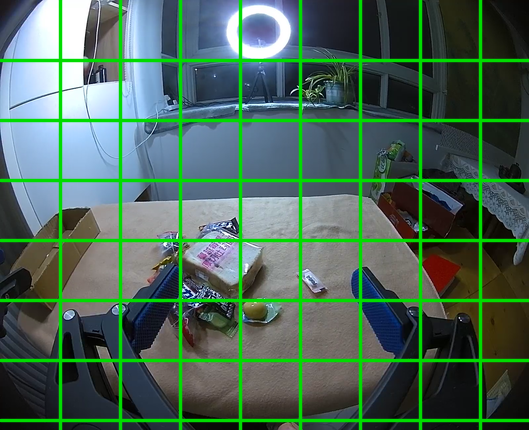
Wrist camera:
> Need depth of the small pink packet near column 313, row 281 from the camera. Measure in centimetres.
about 27.1 cm
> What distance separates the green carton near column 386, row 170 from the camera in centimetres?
about 79.8 cm
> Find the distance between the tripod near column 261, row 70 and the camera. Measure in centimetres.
about 73.5 cm
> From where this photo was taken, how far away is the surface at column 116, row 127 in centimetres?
about 59.9 cm
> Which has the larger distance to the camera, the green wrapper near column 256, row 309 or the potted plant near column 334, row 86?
the potted plant
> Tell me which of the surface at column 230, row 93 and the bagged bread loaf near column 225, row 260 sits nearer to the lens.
the bagged bread loaf near column 225, row 260
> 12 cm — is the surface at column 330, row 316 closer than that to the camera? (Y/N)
N
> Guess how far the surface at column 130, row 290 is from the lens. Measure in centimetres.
about 25.1 cm
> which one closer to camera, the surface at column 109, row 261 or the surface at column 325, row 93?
the surface at column 109, row 261
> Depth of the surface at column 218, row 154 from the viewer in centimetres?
about 84.1 cm
